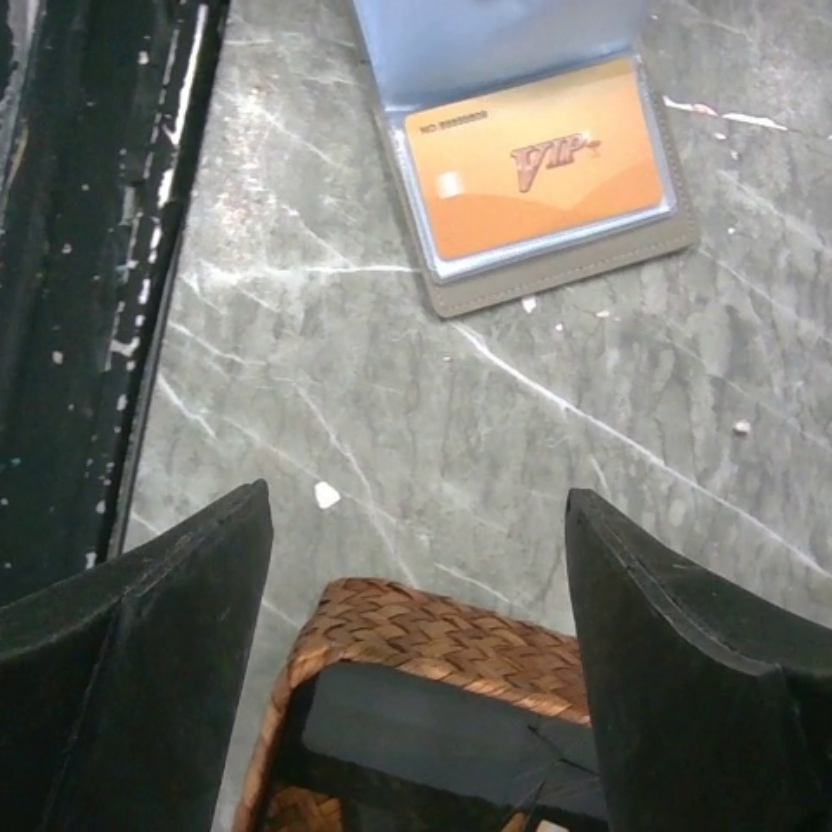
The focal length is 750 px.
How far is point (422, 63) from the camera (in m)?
0.28
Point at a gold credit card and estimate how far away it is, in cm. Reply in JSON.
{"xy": [533, 155], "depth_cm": 27.5}
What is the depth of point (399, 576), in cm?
28.7
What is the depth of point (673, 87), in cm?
28.6
